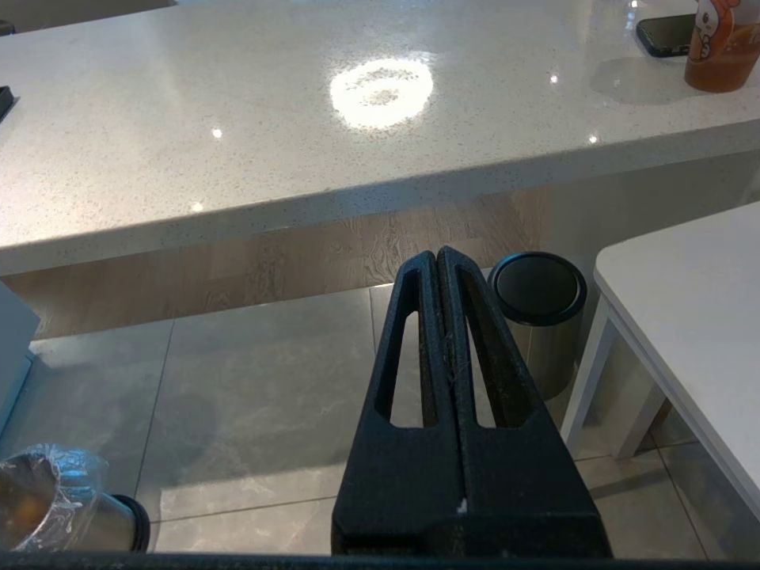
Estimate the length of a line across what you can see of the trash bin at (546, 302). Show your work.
Real size ≈ 26.7 cm
Endpoints: (523, 252), (573, 362)
Size in pixels = sqrt((573 - 523)^2 + (362 - 252)^2) = 121 px
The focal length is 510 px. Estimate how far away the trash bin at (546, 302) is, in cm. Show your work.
Depth = focal length * real size / size in pixels = 510 * 26.7 / 121 = 112.5 cm
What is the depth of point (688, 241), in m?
0.519
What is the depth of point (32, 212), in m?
0.526
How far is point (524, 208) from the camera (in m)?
1.620
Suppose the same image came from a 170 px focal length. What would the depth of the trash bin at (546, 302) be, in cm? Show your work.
Depth = focal length * real size / size in pixels = 170 * 26.7 / 121 = 37.5 cm
